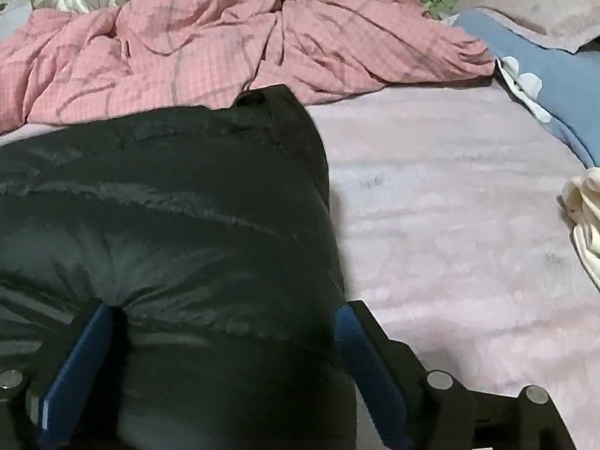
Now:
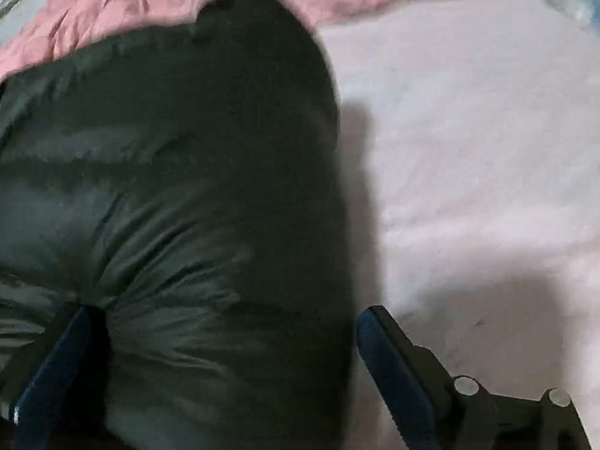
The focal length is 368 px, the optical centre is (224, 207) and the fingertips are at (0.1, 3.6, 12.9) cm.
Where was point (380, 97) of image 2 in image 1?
[358, 182]
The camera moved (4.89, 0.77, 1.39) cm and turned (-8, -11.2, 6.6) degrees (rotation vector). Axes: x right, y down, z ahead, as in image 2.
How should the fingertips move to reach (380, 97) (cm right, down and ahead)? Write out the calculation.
Same point in image 1: (358, 182)
Lens distortion: too large to triangulate
Depth ≈ 27.1 cm
Right of the camera ≈ 12.7 cm
Down from the camera ≈ -9.0 cm
Offset = (right, down, depth) - fingertips = (12.7, -9.0, 27.1) - (0.1, 3.6, 12.9) = (12.6, -12.6, 14.2) cm
If I closed now, would that point be between the fingertips? no
